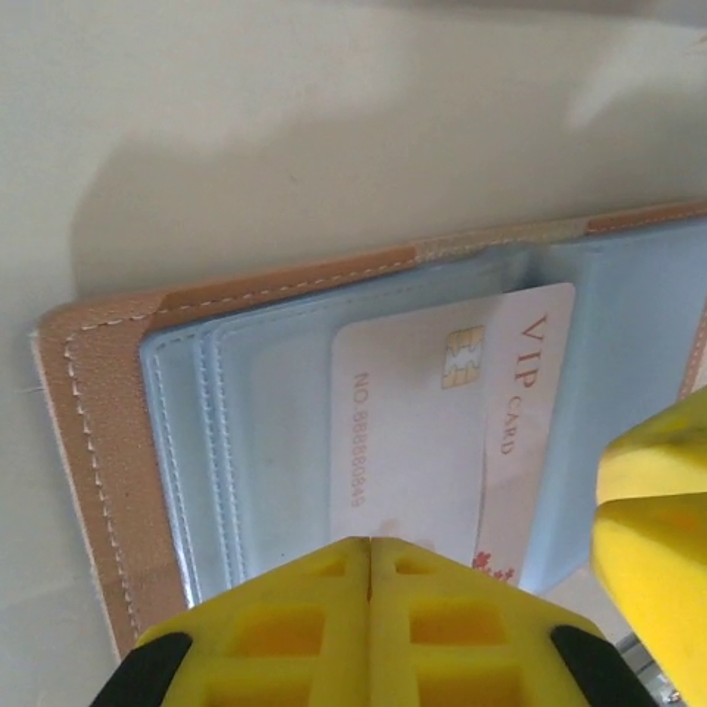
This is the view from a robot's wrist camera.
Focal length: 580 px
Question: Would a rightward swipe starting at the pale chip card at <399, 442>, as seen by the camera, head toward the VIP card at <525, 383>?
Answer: Yes.

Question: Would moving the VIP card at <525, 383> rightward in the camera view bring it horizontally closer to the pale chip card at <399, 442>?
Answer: No.

